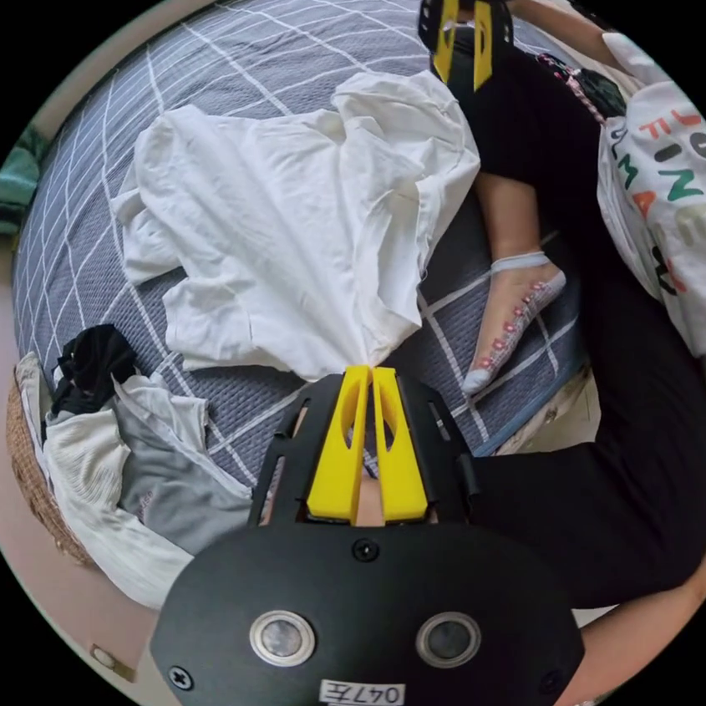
The spot at pixel [465, 408] sits 35.6 cm from the camera.
Measured in 3D, the distance from the spot at pixel [187, 242] to the spot at pixel [429, 306] is 38.9 cm.
Along the camera's viewing axis, the spot at pixel [195, 523] is 28.7 cm out.
From the lens, the spot at pixel [429, 306] is about 33.7 cm away.
The z-distance from the camera to the spot at pixel [199, 234] is 29.7 cm.
From where the picture was taken, the spot at pixel [217, 252] is about 30.5 cm away.
The spot at pixel [187, 242] lies at roughly 29.3 cm from the camera.
The distance from the camera to the spot at pixel [423, 302] comes out to 33.3 cm.
